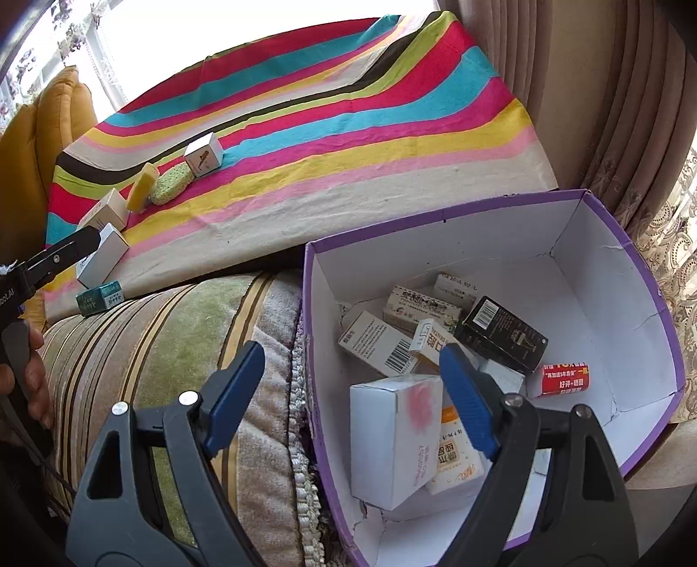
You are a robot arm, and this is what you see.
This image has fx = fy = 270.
Question: How far back from the lens is the surface at (414, 191) in m?
Answer: 0.23 m

Question: distance from camera to the surface at (389, 166) in m?
Answer: 0.25 m

Question: Depth reading at the surface at (478, 253) in m?
Answer: 0.26 m

Question: How far off is the surface at (389, 166) from the surface at (226, 307) in m?
Answer: 0.20 m

Question: Depth order question: does the surface at (226, 307) come after the surface at (268, 276) going away from the camera? Answer yes or no.
Answer: no

Question: which of the surface at (172, 298) and the surface at (310, 143) does the camera see from farther away
Answer: the surface at (310, 143)

